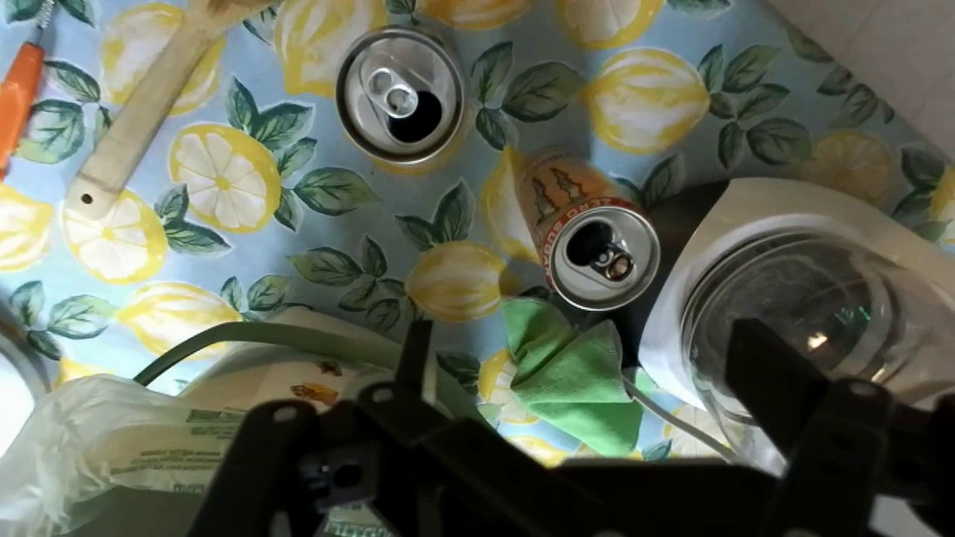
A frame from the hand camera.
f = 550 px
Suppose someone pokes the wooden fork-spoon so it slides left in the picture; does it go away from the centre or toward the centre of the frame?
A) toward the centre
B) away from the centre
B)
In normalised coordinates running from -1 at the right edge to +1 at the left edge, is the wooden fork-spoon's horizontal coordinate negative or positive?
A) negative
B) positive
B)
